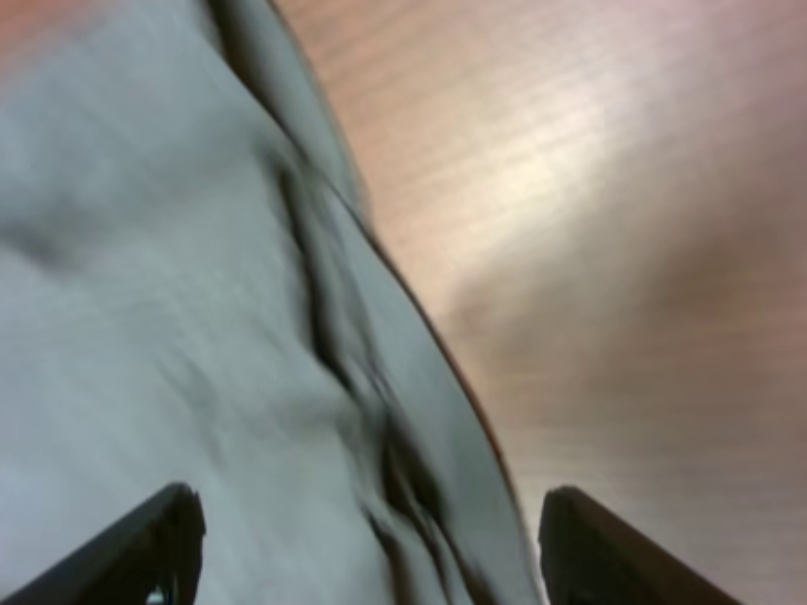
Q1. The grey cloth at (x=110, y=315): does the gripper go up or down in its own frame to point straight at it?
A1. You'd move down.

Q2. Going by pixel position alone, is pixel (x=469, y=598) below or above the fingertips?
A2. Pixel (x=469, y=598) appears below the fingertips in the photo.

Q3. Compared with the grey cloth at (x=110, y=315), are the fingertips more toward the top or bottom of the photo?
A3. The fingertips are nearer the bottom of the photo than the grey cloth at (x=110, y=315).

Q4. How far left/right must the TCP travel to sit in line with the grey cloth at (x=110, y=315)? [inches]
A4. From here, 4.2 in to the left.

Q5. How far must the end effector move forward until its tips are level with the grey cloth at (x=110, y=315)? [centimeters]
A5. Around 14.2 cm forward.

